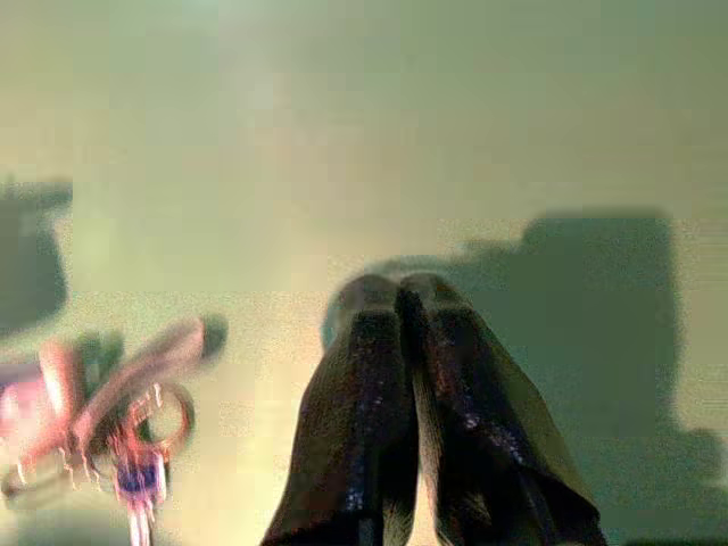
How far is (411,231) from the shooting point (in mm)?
156

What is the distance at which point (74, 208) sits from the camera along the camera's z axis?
18.6 cm

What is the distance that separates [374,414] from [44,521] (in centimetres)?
15.0

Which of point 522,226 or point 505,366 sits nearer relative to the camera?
point 505,366

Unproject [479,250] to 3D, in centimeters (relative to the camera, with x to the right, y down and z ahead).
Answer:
(3.8, -0.6, 15.1)

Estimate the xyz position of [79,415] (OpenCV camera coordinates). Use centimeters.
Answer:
(-9.5, 4.9, 15.4)

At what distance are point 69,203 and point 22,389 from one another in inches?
3.00

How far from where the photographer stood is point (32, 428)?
15.2cm

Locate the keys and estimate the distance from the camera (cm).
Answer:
(140, 476), 14.6 cm

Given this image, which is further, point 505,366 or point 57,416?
point 57,416

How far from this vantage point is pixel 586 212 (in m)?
0.149

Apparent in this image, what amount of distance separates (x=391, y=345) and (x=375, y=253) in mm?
86

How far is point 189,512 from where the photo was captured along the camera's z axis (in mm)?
139

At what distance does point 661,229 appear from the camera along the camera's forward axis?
14.4 cm

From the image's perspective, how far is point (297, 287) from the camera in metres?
0.155

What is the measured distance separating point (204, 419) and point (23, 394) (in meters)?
0.061

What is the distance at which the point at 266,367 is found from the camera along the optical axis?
0.486ft
